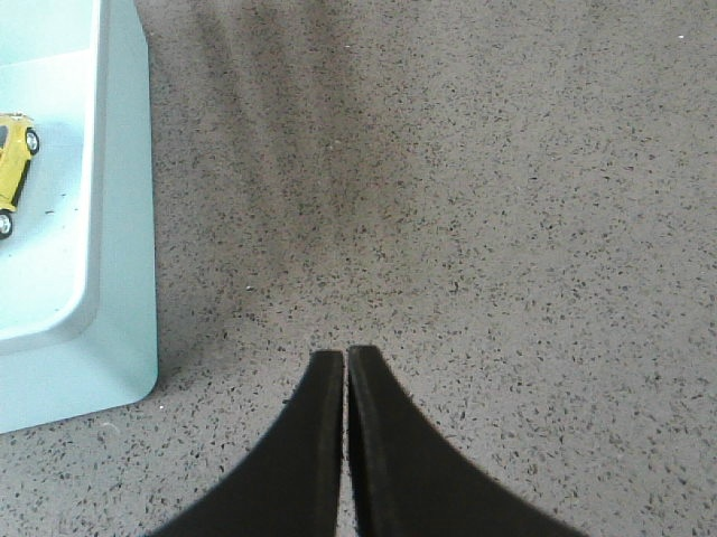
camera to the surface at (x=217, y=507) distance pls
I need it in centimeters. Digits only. 6.4
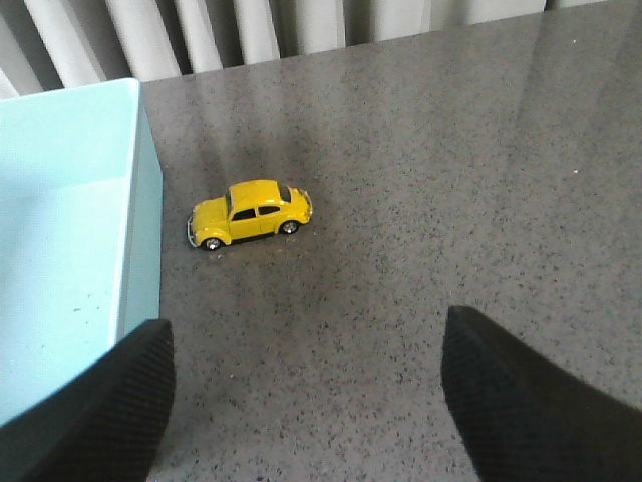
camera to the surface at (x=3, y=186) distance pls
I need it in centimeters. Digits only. 49.2
